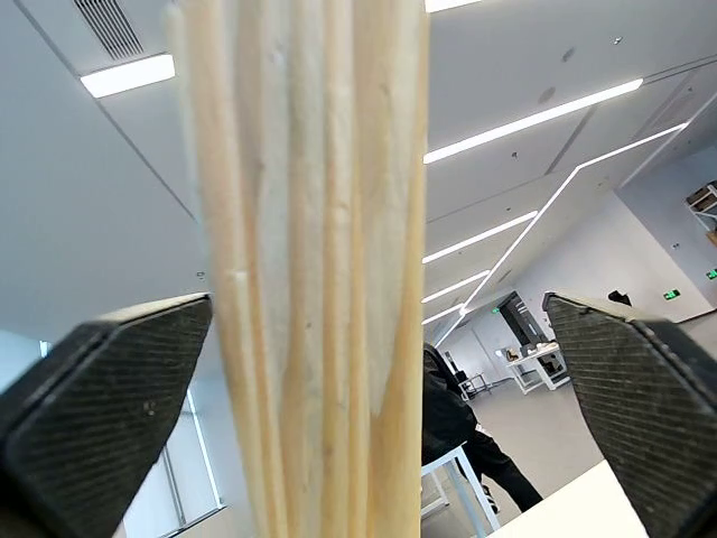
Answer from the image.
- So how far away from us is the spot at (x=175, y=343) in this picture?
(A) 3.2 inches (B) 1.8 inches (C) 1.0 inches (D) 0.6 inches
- A
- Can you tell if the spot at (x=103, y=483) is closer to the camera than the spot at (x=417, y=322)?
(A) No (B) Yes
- B
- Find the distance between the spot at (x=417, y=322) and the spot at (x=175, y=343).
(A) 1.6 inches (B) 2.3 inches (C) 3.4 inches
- B
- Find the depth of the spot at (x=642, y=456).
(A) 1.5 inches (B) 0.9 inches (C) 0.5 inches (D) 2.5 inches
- D
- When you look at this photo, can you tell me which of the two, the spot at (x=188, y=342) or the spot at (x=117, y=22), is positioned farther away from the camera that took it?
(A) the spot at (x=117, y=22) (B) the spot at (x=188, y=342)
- A
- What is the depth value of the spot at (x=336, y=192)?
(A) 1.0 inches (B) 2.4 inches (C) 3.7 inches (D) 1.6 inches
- C
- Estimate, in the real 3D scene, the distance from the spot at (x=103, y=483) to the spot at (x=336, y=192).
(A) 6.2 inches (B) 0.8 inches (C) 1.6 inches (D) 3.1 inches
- D
